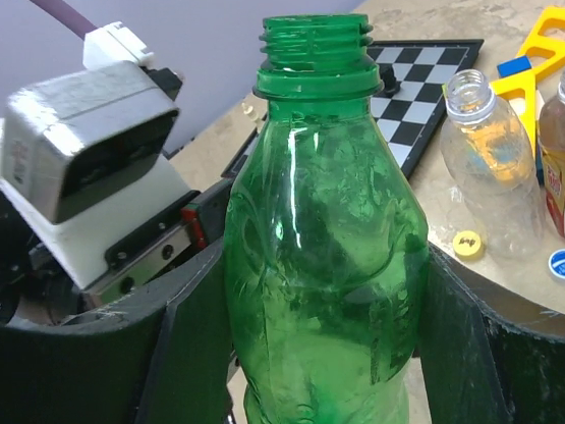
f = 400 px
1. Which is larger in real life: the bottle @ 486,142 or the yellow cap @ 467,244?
the bottle
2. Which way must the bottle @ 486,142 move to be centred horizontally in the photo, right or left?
left
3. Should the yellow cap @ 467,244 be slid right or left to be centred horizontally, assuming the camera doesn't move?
left
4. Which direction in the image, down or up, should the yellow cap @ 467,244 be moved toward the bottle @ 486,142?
up
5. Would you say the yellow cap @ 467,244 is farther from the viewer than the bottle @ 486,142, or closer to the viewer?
farther
